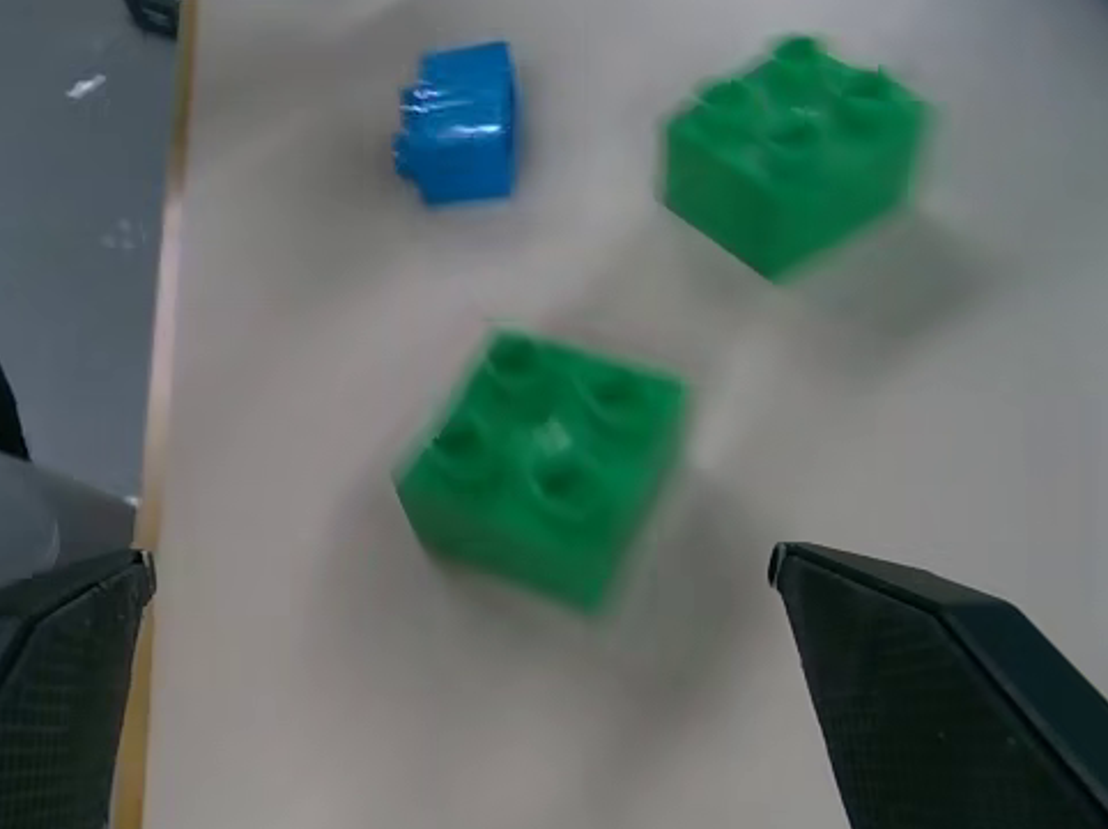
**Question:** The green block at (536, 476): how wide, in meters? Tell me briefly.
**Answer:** The width of the green block at (536, 476) is 0.033 meters.

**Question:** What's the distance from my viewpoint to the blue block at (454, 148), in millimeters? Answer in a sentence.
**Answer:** The range from the camera to the blue block at (454, 148) is 182 millimeters.

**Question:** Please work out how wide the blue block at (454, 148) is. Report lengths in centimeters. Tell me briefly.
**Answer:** The blue block at (454, 148) is approximately 2.3 centimeters in width.

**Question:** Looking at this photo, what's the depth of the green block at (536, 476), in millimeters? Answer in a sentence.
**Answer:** The camera sees the green block at (536, 476) at a depth of 132 millimeters.

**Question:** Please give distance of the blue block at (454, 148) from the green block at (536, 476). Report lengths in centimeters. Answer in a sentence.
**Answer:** In the real scene, the blue block at (454, 148) and the green block at (536, 476) are separated by 8.5 centimeters, point to point.

